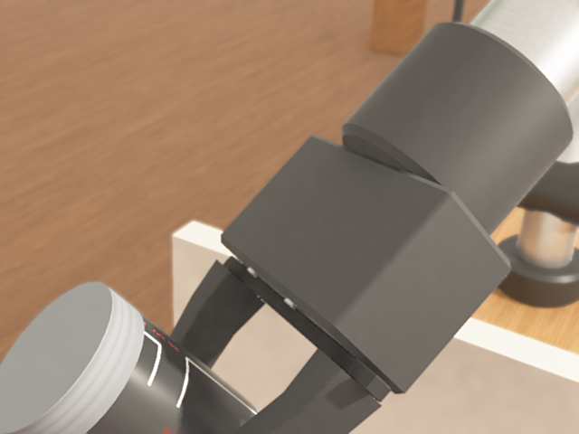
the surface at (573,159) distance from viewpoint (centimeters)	73.3
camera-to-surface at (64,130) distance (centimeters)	281.6
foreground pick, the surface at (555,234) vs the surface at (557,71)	surface at (557,71)
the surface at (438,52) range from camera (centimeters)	31.1
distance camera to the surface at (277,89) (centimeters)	326.3
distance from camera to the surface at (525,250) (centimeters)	78.3
